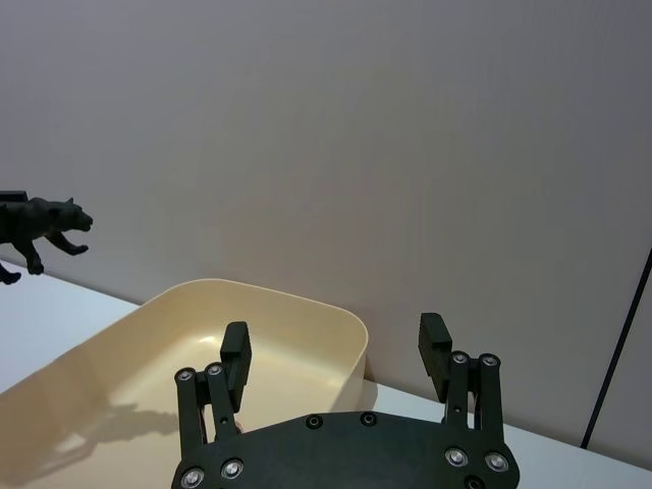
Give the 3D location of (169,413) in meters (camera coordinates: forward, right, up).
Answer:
(0.399, -0.156, -0.169)

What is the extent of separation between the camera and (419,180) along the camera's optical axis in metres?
0.324

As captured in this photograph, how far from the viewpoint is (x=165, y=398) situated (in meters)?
0.413

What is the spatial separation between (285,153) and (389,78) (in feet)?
0.381

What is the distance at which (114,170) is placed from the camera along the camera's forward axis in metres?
0.489

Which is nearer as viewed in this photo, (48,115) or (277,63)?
(277,63)

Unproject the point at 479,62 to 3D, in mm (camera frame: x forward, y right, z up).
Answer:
(271, 105, 124)

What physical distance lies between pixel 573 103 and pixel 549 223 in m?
0.084

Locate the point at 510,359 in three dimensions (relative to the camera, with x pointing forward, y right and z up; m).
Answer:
(0.352, 0.164, -0.101)

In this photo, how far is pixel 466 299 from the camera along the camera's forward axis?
347 millimetres

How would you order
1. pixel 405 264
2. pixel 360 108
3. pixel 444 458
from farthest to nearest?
pixel 405 264, pixel 360 108, pixel 444 458

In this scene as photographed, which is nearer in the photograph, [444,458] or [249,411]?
[444,458]

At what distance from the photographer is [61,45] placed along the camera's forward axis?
1.450 feet

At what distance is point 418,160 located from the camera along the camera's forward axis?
31.7 cm

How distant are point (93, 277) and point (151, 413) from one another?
307 mm

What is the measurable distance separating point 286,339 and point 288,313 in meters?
0.035

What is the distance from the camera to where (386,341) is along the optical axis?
40.9cm

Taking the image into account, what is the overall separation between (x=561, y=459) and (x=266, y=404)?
0.272 metres

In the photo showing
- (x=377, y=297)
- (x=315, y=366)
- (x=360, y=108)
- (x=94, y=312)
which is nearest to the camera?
(x=360, y=108)

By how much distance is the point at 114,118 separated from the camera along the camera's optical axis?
1.482ft

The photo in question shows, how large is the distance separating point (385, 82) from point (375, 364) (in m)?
0.280

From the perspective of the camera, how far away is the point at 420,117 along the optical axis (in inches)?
11.93

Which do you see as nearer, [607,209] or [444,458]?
[444,458]
